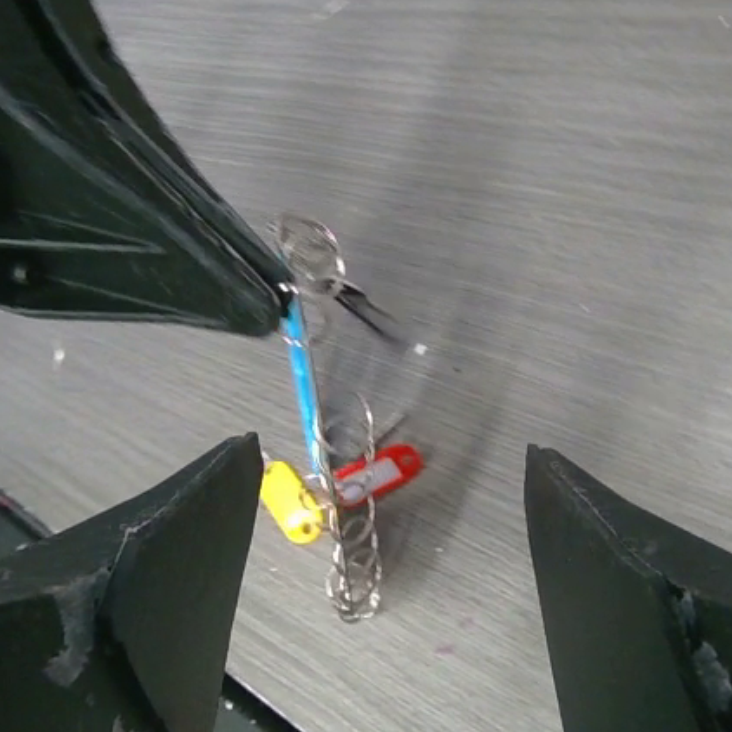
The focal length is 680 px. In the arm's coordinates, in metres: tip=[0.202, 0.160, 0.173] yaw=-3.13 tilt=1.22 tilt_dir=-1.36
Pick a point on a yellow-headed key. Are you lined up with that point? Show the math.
Yellow-headed key: at (288, 500)
Spot straight below the gripper: (573, 520)
Error right in the picture ≈ -0.141 m
Error up in the picture ≈ 0.015 m
Picture right, in the arm's axes = (cos(yaw), sin(yaw)) = (cos(-3.13), sin(-3.13)) = (-1.000, -0.012)
Picture up, in the arm's axes = (-sin(yaw), cos(yaw)) = (0.012, -1.000)
Move = error right * picture right + error up * picture up = -0.141 * (-1.000, -0.012) + 0.015 * (0.012, -1.000) = (0.141, -0.013) m
New position = tip + move = (0.202, 0.160) + (0.141, -0.013) = (0.343, 0.147) m
Length of the move = sqrt(0.141^2 + (-0.013)^2) = 0.142 m
Lined up (within 0.02 m)? 0.142 >= 0.02, so no
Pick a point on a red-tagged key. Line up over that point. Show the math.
Red-tagged key: at (396, 464)
Spot straight below the gripper: (573, 520)
Error right in the picture ≈ -0.081 m
Error up in the picture ≈ 0.029 m
Picture right, in the arm's axes = (cos(yaw), sin(yaw)) = (cos(-3.13), sin(-3.13)) = (-1.000, -0.012)
Picture up, in the arm's axes = (-sin(yaw), cos(yaw)) = (0.012, -1.000)
Move = error right * picture right + error up * picture up = -0.081 * (-1.000, -0.012) + 0.029 * (0.012, -1.000) = (0.081, -0.028) m
New position = tip + move = (0.202, 0.160) + (0.081, -0.028) = (0.283, 0.132) m
Length of the move = sqrt(0.081^2 + (-0.028)^2) = 0.086 m
Lined up before moving (within 0.02 m)? 0.086 >= 0.02, so no
